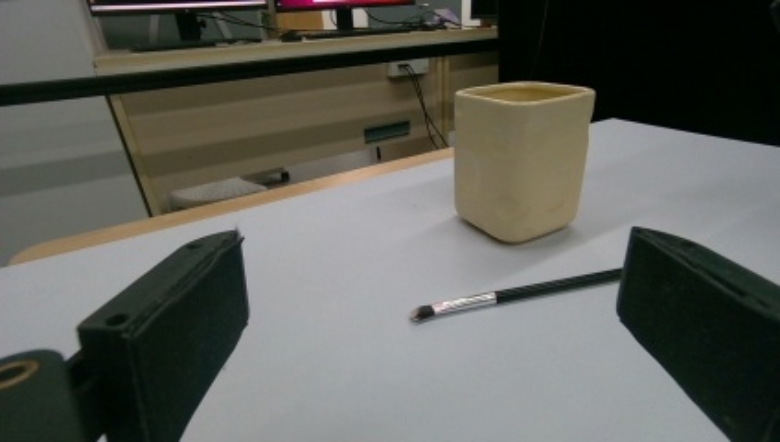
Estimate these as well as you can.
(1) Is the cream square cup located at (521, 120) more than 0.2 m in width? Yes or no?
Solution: No.
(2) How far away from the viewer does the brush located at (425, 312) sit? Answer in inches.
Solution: 9.5 in.
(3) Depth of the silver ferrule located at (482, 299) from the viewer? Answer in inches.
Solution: 9.8 in.
